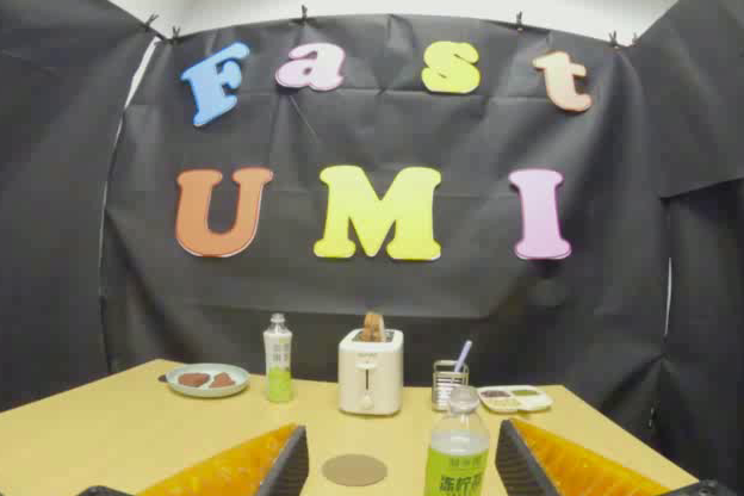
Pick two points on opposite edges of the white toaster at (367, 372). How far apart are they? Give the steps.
Actual size ≈ 12.1 cm
Endpoints: (339, 372), (402, 372)
Size in the image = 402 − 339 = 63 px
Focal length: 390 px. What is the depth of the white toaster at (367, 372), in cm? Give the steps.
Distance = focal length × actual size ÷ size in the image = 390 × 12.1 ÷ 63 = 74.9 cm
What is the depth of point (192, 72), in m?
1.026
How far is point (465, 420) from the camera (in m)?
0.329
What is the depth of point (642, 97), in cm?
100.3
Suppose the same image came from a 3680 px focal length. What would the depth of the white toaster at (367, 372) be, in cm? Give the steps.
Distance = focal length × actual size ÷ size in the image = 3680 × 12.1 ÷ 63 = 706.8 cm
